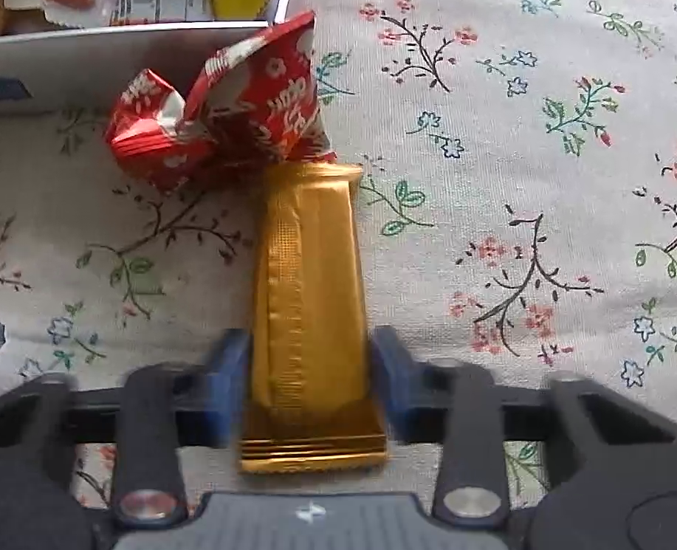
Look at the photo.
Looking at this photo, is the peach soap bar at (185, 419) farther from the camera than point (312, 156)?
Not in the image.
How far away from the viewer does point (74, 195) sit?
19.4 cm.
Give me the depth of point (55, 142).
20.4 cm.
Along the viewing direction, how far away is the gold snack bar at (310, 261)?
15.1 cm.
